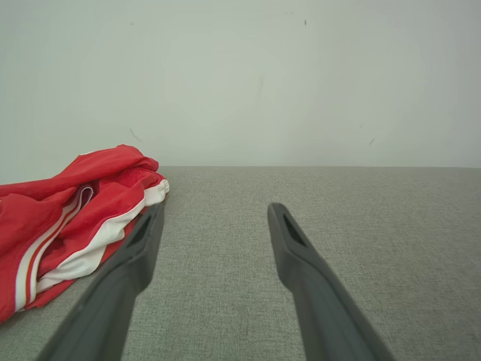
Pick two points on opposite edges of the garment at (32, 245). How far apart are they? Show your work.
Physical span ~ 12.1 cm
Opposite edges: (3, 185), (57, 295)
Span in pixels = sqrt((57 - 3)**2 + (295 - 185)**2) = 123 px
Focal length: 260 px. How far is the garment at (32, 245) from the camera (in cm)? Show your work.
Depth = focal length * physical span / span in pixels = 260 * 12.1 / 123 = 25.6 cm
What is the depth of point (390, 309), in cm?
20.2
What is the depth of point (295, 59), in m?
0.523
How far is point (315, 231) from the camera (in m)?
0.284
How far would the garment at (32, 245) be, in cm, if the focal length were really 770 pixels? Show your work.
Depth = focal length * physical span / span in pixels = 770 * 12.1 / 123 = 75.7 cm
